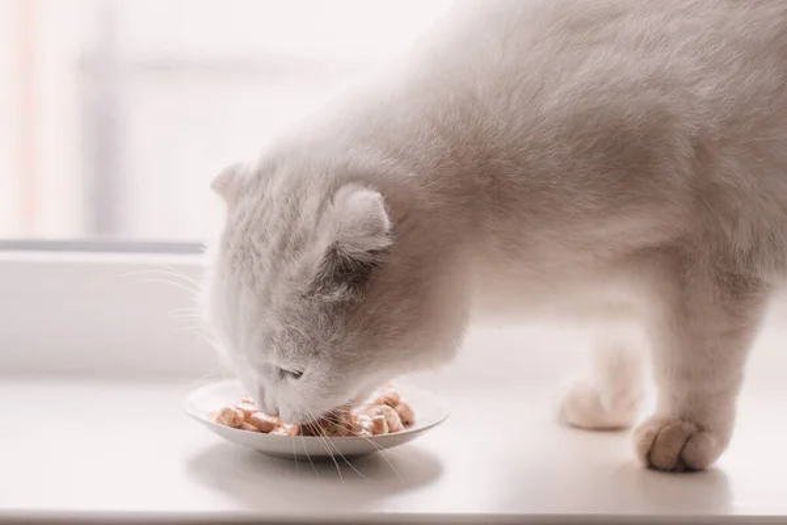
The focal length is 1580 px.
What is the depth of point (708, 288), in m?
0.880
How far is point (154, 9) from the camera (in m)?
1.116
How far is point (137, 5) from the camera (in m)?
1.116
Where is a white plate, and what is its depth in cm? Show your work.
Position in the image: (312, 444)
Opposite edges: (186, 412), (443, 420)
Span in the image = √((443 - 186)² + (420 - 412)²) = 257 px
Actual span ≈ 14.6 cm
Distance from the camera = focal length · actual span / span in the image = 1580 · 14.6 / 257 = 89.8 cm
